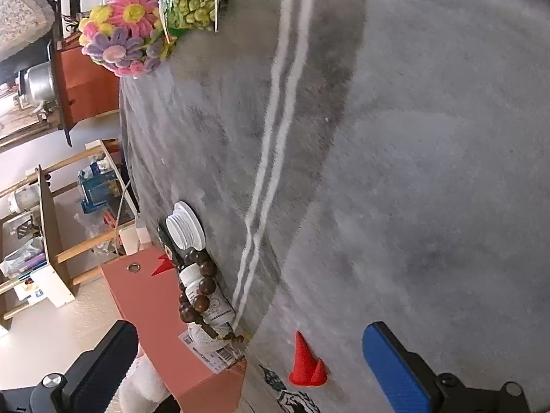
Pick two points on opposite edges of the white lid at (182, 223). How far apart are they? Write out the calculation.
Physical size ~ 5.6 cm
Edge pixels: (174, 207), (195, 250)
Size in the image = sqrt((195 - 174)**2 + (250 - 207)**2) = 48 px
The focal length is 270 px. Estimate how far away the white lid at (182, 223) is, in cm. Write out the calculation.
Distance from the camera = focal length * physical size / size in the image = 270 * 5.6 / 48 = 31.5 cm
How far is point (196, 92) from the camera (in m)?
0.180
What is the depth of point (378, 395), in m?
0.157
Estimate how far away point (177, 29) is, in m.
0.127
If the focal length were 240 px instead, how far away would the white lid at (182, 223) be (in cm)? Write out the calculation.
Distance from the camera = focal length * physical size / size in the image = 240 * 5.6 / 48 = 28.0 cm
